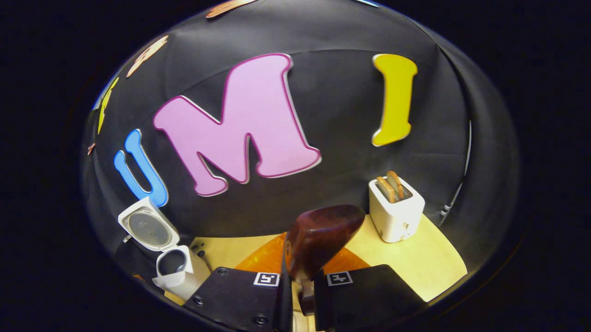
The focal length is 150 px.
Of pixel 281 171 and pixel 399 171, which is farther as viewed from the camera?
pixel 399 171

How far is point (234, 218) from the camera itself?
457 millimetres

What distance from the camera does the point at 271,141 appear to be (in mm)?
300

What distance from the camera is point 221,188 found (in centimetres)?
35.6

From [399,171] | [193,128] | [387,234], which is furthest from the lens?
[399,171]

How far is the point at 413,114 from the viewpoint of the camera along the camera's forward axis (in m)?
0.307

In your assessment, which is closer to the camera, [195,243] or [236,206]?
[236,206]

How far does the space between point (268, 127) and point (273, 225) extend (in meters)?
0.394

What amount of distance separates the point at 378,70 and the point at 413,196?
39.7cm

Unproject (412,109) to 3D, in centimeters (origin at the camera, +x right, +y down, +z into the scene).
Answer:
(33.6, -20.2, 29.6)

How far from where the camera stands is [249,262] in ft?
0.270

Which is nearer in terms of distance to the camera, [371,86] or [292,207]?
[371,86]

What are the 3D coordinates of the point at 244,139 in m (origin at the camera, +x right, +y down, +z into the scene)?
(-0.108, -0.073, 0.287)

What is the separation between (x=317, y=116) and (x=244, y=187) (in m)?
0.265

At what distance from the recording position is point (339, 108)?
0.286 meters

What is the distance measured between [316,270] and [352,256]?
0.037 m

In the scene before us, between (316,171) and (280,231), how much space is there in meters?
0.332

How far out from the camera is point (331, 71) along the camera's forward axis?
0.235 metres

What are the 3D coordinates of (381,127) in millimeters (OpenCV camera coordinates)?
(225, -126, 330)

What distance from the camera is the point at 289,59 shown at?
21.0 centimetres

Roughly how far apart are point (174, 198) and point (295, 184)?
419 millimetres

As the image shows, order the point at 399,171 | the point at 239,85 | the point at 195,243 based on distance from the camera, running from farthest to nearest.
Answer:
the point at 195,243 → the point at 399,171 → the point at 239,85

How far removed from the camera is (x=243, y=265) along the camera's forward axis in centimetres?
7.8
